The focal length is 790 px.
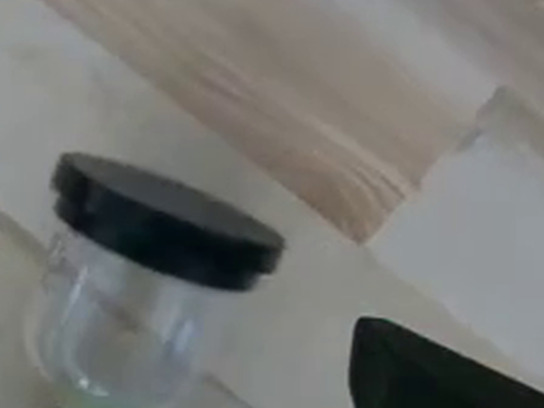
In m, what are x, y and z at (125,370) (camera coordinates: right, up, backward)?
(-0.028, -0.032, -0.149)

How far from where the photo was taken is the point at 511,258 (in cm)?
18.3

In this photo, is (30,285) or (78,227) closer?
(78,227)

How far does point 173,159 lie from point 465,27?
0.215 ft

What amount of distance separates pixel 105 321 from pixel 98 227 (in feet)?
0.072

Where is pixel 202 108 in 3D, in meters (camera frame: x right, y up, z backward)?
(-0.015, 0.021, -0.173)

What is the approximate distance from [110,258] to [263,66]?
5.6 centimetres

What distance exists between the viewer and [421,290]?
18.3 centimetres

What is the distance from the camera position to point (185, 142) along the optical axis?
17.4 centimetres

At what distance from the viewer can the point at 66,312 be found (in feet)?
0.486

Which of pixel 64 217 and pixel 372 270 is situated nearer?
pixel 64 217

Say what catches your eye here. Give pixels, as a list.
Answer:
- clear vial (125, 299)

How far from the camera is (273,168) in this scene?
17.7cm

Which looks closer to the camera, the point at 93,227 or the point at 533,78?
the point at 93,227

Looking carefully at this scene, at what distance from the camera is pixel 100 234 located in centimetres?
13.5

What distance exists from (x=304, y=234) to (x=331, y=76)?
0.034 meters

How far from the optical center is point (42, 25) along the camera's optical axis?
0.168 meters

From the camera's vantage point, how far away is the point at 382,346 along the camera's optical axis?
101mm
